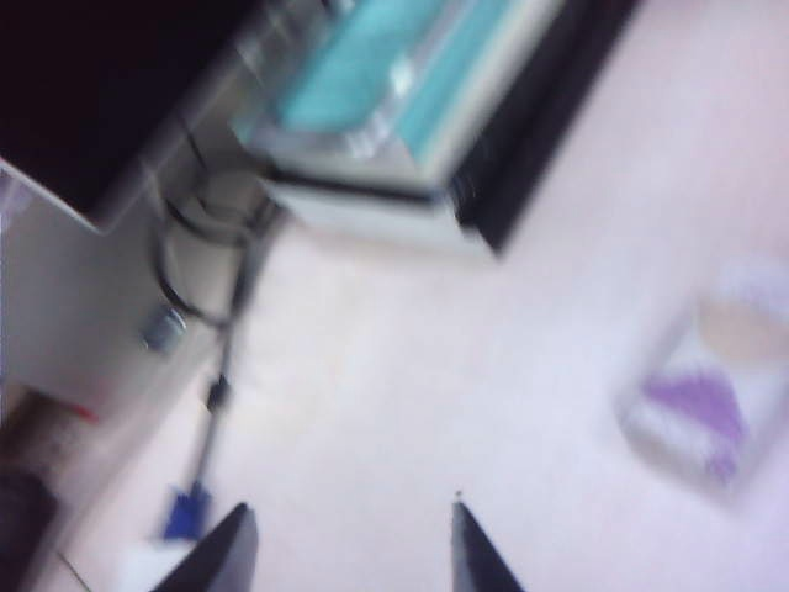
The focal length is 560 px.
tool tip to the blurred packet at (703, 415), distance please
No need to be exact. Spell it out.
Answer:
Eight inches
